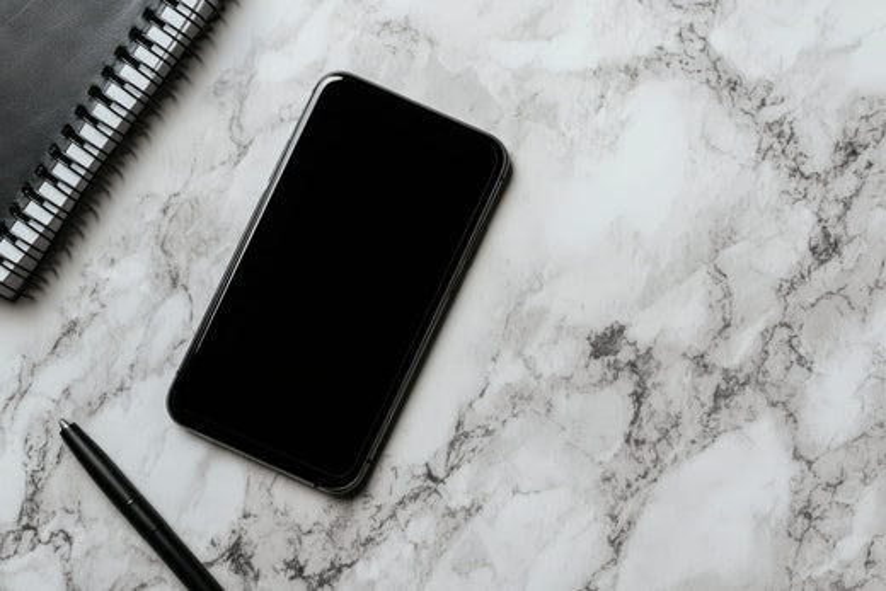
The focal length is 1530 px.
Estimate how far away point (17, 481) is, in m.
0.59
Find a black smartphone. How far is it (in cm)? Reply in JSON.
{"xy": [338, 285], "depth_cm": 56.9}
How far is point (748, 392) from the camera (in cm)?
55.0
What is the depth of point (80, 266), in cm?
59.7
